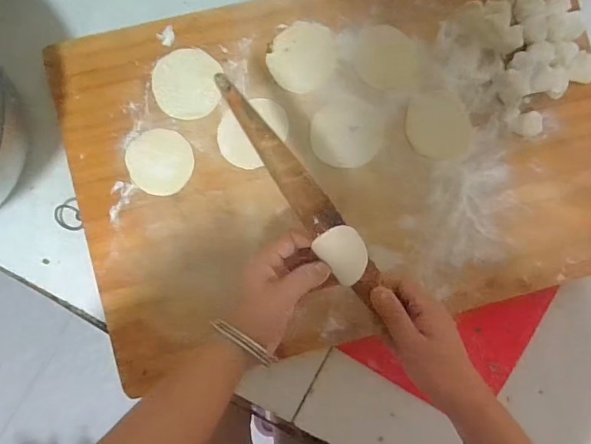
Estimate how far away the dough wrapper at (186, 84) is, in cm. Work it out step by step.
Edges: (186, 48), (186, 120)
Physical size ≈ 7.4 cm
Size in the image = 120 − 48 = 72 px
Focal length ≈ 440 px
Depth = focal length × physical size ÷ size in the image = 440 × 7.4 ÷ 72 = 45.2 cm
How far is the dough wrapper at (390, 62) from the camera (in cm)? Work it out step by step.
Edges: (386, 24), (386, 91)
Physical size ≈ 7.0 cm
Size in the image = 91 − 24 = 67 px
Depth = focal length × physical size ÷ size in the image = 440 × 7.0 ÷ 67 = 46.0 cm
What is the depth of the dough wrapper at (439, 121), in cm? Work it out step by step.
Edges: (439, 91), (439, 159)
Physical size ≈ 7.3 cm
Size in the image = 159 − 91 = 68 px
Depth = focal length × physical size ÷ size in the image = 440 × 7.3 ÷ 68 = 47.2 cm
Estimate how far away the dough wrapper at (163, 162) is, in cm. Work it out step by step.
Edges: (124, 161), (194, 161)
Physical size ≈ 7.1 cm
Size in the image = 194 − 124 = 70 px
Depth = focal length × physical size ÷ size in the image = 440 × 7.1 ÷ 70 = 44.6 cm
